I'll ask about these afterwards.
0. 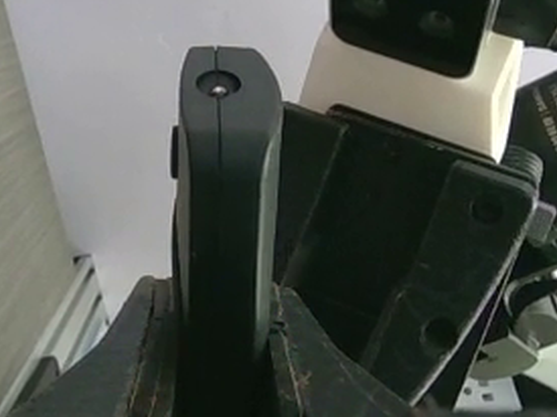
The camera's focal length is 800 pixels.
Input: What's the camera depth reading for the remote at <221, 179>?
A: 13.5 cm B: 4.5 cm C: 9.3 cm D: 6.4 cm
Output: C
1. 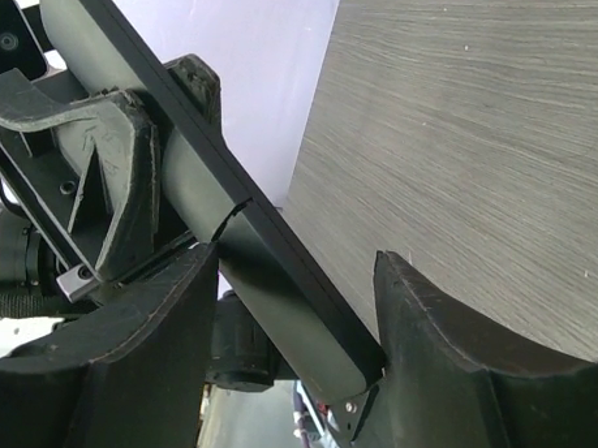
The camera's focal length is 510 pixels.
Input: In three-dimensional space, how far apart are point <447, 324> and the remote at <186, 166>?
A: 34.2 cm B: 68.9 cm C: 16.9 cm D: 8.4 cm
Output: D
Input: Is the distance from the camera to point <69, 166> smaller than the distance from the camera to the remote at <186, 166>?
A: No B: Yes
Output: A
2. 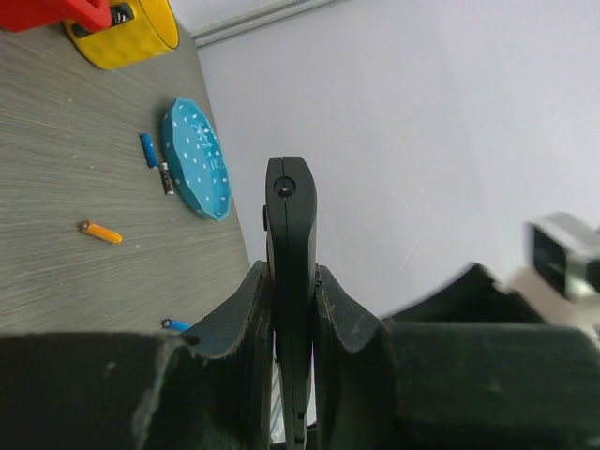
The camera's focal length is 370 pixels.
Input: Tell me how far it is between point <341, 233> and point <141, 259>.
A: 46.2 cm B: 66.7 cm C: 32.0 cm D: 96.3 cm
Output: A
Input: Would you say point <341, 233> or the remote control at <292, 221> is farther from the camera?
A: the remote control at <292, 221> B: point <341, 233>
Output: B
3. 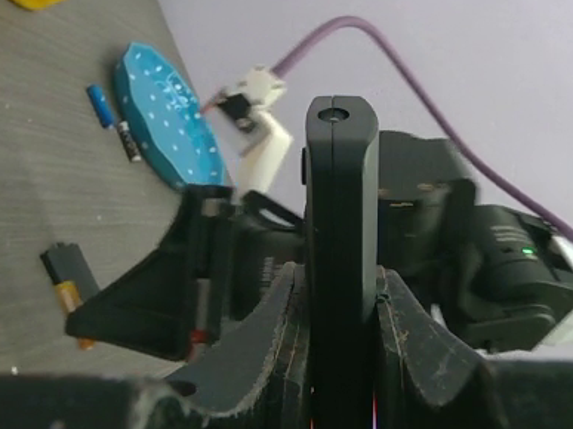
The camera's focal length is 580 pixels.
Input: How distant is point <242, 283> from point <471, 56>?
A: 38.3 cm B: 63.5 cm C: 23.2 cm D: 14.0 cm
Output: B
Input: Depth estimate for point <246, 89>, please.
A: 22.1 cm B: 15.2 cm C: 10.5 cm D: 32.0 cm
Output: D
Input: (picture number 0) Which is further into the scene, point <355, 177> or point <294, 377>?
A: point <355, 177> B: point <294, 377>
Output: A
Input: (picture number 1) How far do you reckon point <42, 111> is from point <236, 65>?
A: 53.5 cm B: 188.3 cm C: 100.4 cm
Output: A
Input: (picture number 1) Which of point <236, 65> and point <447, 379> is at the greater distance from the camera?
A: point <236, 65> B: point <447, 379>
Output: A
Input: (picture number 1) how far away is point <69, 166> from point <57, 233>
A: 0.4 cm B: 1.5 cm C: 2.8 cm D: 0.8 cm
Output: C
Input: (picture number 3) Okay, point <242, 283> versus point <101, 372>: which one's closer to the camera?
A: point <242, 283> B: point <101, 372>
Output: A
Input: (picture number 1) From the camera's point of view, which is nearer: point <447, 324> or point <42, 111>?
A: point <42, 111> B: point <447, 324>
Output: B
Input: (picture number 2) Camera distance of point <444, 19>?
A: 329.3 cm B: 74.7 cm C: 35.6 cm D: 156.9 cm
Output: B
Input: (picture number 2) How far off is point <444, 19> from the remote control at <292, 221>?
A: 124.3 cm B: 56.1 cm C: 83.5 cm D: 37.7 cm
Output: C
